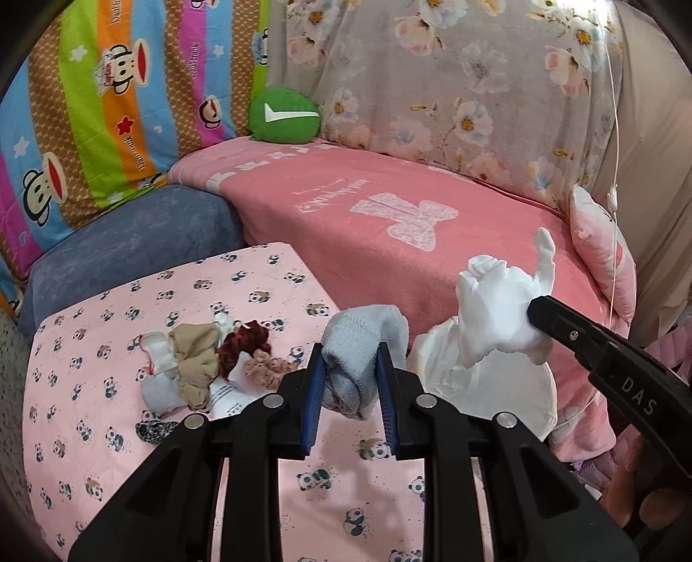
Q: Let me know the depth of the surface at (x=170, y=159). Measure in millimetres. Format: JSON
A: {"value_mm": 781}
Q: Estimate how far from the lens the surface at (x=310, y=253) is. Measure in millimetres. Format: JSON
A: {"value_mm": 609}
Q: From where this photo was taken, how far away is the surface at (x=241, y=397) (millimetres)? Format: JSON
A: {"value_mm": 273}
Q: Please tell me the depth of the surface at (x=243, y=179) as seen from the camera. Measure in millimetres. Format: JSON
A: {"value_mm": 701}
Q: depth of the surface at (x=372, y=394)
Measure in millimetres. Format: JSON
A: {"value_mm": 116}
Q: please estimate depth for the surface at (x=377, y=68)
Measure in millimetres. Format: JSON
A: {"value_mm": 815}
